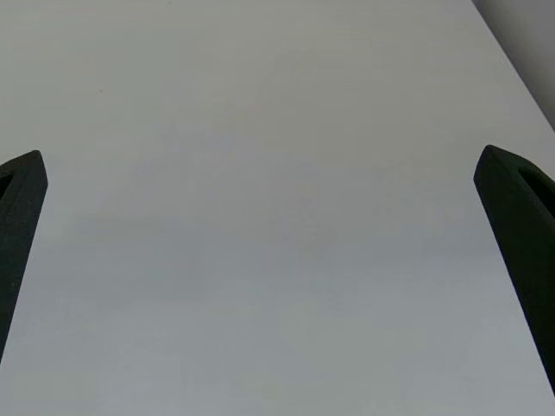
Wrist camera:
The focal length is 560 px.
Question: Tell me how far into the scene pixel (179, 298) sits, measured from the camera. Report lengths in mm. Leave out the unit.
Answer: 350

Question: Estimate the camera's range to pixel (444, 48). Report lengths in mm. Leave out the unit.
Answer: 596

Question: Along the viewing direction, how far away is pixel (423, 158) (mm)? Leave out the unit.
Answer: 469

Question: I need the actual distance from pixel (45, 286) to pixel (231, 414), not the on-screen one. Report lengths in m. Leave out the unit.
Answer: 0.145

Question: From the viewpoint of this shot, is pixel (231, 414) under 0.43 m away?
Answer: yes

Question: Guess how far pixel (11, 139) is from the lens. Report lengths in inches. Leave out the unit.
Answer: 17.3

